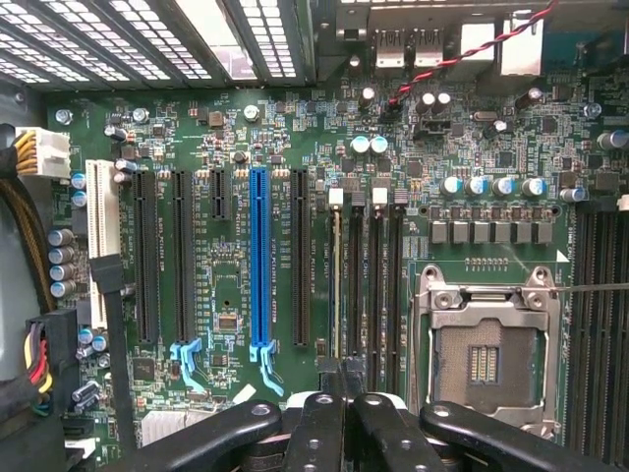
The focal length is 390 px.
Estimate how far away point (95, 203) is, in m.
0.20
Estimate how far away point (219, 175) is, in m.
0.20
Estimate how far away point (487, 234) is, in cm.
19.3
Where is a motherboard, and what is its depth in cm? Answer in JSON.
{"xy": [293, 228], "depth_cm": 19.9}
